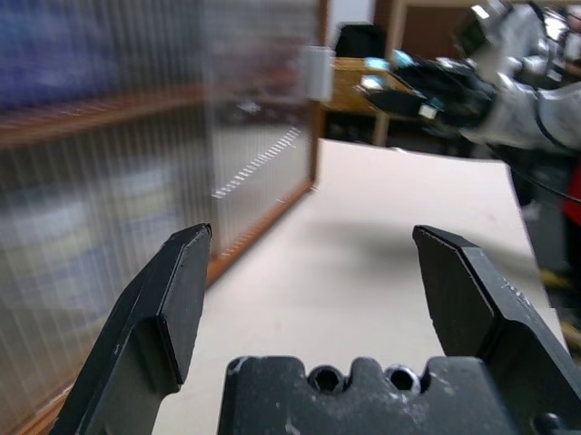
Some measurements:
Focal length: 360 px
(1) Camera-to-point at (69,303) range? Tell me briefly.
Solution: Roughly 0.196 metres from the viewpoint.
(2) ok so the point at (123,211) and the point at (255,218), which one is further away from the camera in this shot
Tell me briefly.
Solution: Looks like the point at (255,218).
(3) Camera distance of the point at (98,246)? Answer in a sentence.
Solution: That's 0.206 metres.
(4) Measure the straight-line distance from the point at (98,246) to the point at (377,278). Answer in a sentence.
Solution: My estimate is 0.237 metres.
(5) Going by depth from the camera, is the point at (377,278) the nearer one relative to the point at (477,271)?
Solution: no
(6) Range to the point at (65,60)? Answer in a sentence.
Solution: It's roughly 0.170 metres from the lens.
